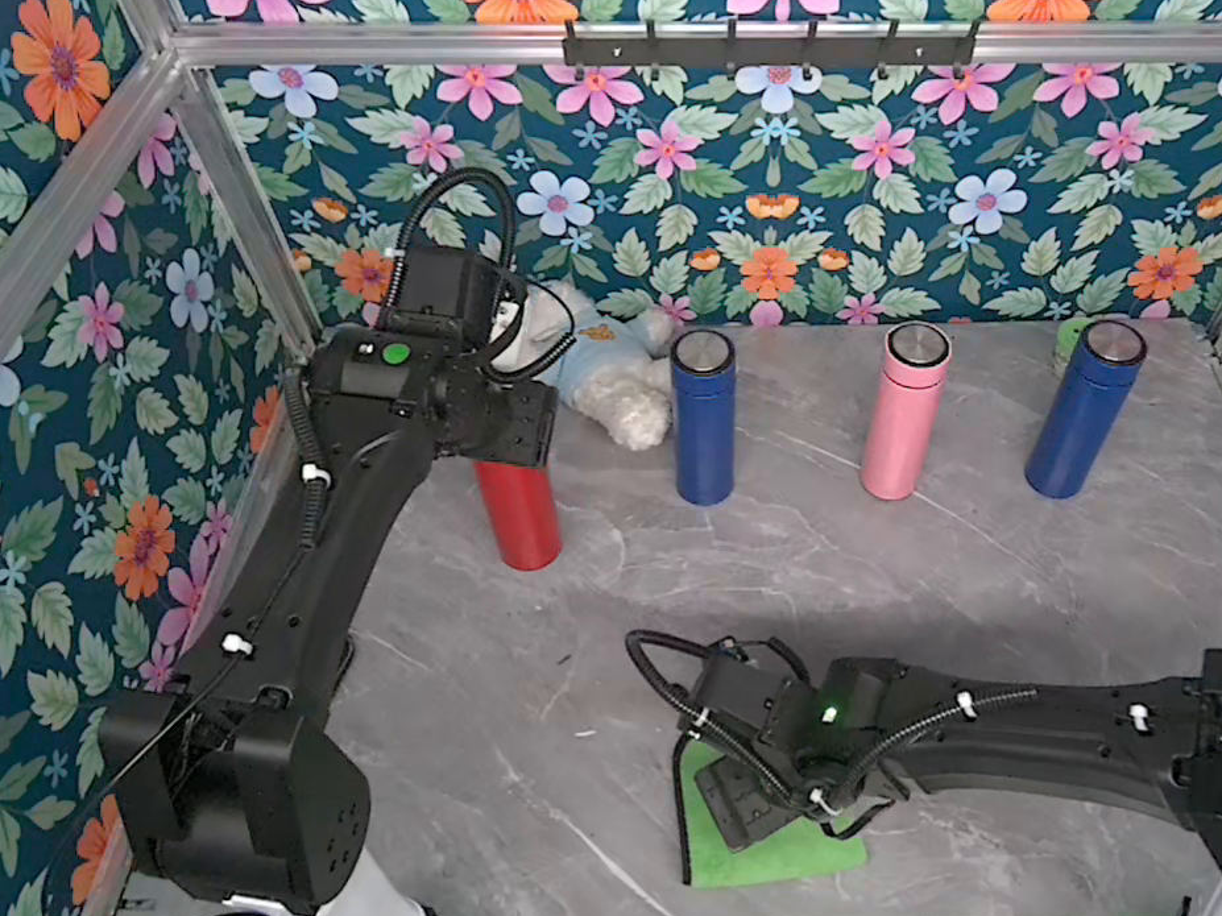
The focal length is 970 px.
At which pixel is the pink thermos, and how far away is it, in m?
(904, 403), 0.950 m
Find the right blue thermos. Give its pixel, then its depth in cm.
(1088, 403), 97.7 cm
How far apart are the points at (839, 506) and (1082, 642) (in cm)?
28.1
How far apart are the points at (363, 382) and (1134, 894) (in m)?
0.749
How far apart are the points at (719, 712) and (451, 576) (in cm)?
46.3
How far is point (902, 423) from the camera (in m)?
0.983
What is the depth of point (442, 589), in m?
1.003
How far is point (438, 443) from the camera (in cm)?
58.3
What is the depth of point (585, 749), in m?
0.898
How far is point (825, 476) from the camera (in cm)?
108.8
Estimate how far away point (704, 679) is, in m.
0.649
